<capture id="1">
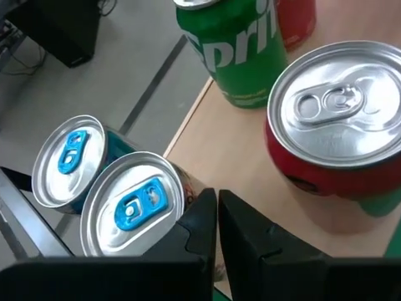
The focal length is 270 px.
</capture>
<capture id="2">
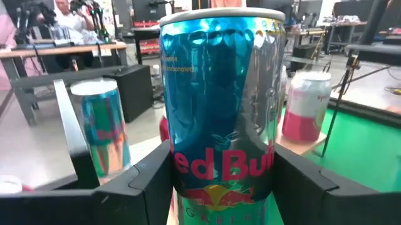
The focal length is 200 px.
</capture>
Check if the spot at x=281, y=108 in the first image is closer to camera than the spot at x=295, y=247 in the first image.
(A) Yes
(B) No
B

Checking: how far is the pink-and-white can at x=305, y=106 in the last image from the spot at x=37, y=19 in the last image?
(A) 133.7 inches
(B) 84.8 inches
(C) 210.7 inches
A

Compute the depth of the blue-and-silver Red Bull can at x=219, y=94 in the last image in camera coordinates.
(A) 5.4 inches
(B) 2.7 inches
B

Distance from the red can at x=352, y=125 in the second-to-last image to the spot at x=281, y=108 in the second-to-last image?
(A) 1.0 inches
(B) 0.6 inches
A

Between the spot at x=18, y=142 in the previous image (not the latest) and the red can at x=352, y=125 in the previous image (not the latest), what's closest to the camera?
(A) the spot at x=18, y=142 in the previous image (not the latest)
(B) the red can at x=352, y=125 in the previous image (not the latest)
B

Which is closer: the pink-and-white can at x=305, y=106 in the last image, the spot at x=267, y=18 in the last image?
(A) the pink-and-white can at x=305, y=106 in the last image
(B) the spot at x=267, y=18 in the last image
B

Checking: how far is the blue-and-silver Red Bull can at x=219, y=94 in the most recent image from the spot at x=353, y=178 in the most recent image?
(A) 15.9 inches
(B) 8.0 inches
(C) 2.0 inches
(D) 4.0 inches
A

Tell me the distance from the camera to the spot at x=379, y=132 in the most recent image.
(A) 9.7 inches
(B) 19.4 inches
B

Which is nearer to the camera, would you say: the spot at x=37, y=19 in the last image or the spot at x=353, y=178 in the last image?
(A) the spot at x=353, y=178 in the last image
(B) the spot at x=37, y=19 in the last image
A

